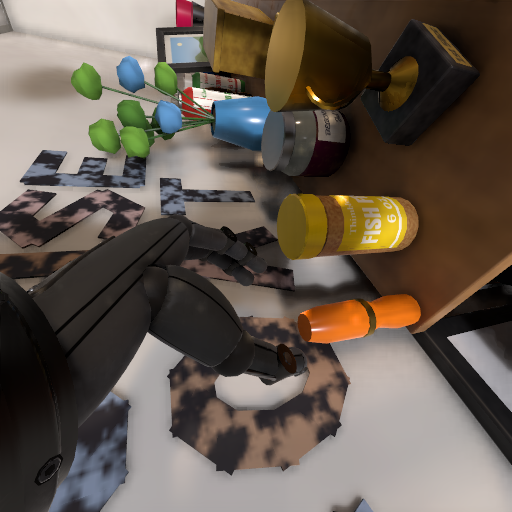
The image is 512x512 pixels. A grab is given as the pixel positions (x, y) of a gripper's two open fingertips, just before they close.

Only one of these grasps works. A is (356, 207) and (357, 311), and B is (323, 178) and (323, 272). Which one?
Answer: B

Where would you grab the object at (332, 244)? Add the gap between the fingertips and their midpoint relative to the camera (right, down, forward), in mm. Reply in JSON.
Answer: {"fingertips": [[322, 180], [322, 270]], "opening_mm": 76, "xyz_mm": [57, -25, 206]}

